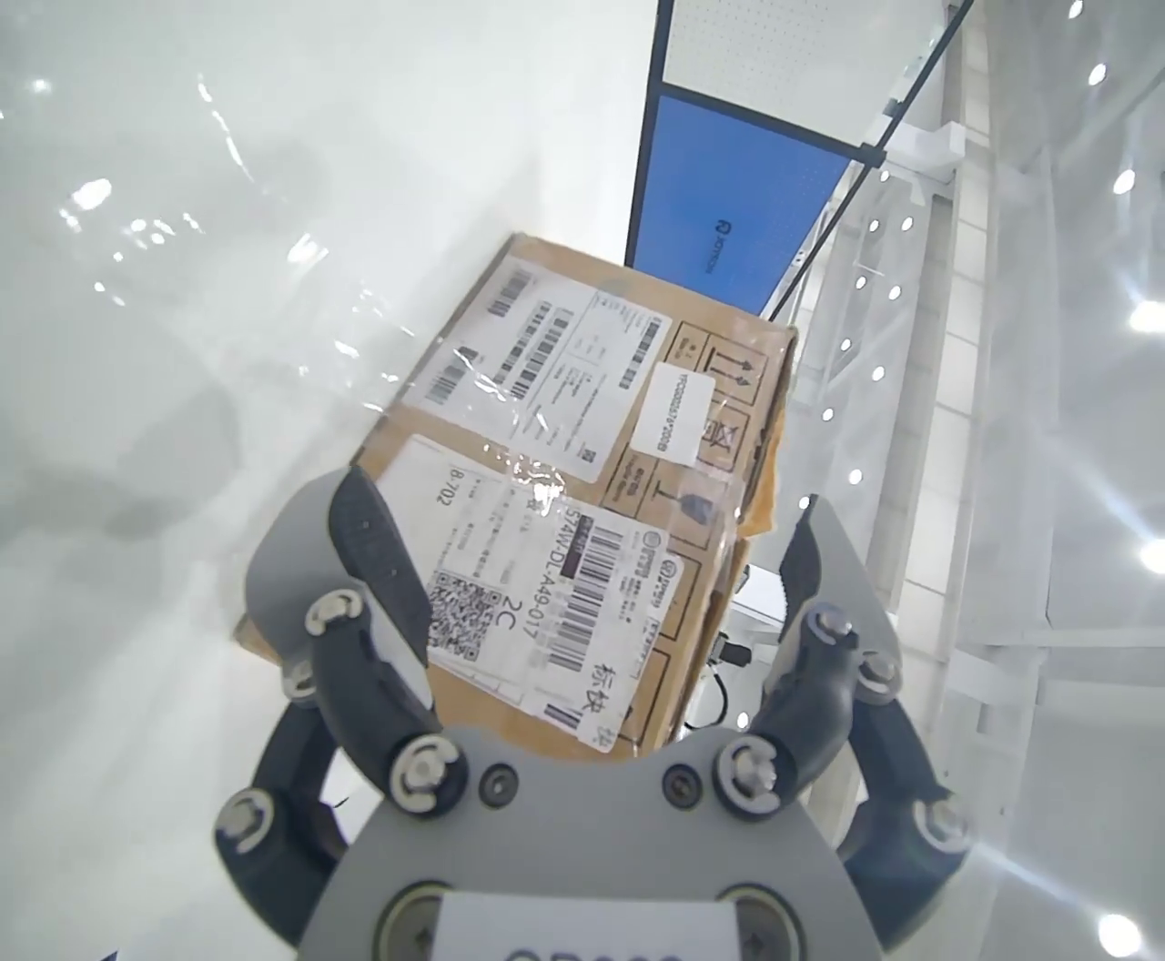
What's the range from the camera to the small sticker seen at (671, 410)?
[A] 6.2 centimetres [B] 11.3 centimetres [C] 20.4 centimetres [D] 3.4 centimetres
[C] 20.4 centimetres
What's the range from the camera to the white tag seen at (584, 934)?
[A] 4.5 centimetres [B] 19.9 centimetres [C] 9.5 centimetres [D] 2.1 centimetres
[A] 4.5 centimetres
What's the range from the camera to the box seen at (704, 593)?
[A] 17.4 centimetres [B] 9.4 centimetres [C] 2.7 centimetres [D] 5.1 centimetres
[A] 17.4 centimetres
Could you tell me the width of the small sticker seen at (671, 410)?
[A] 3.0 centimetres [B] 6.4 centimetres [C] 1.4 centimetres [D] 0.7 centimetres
[A] 3.0 centimetres
